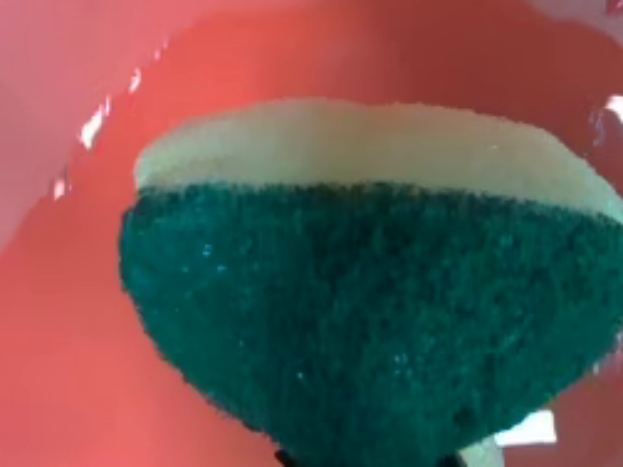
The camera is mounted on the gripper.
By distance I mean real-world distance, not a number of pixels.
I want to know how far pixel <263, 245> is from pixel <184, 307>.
Around 1.1 cm.

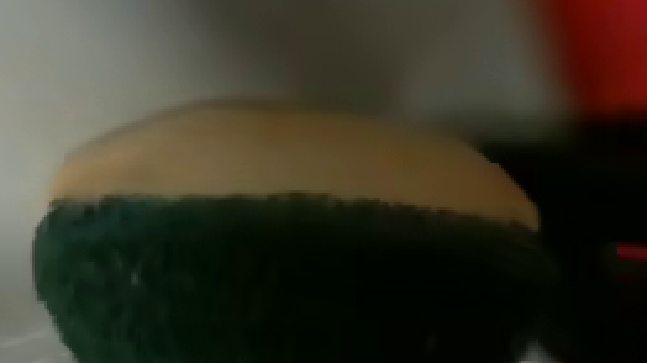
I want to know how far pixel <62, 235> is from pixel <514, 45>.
Around 7.5 cm.

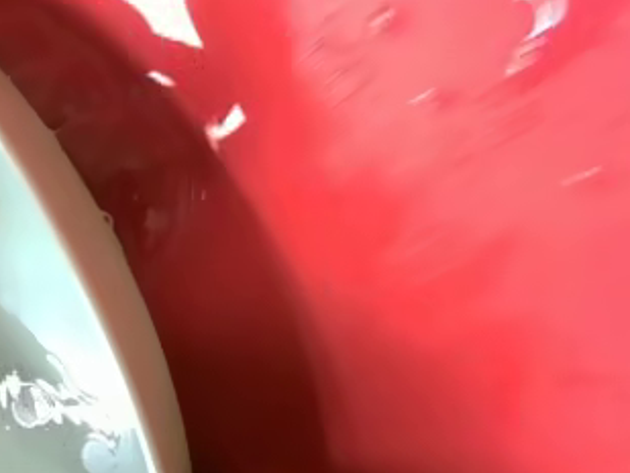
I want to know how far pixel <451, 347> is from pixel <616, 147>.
Around 2.6 cm.

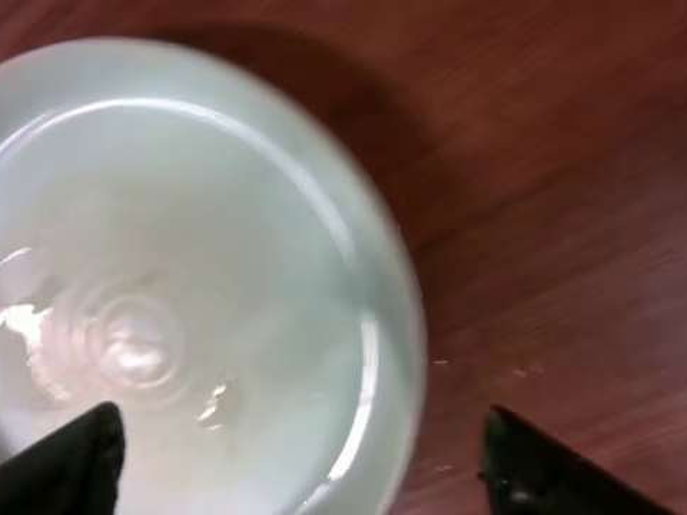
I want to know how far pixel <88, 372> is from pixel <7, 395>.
Around 3.7 cm.

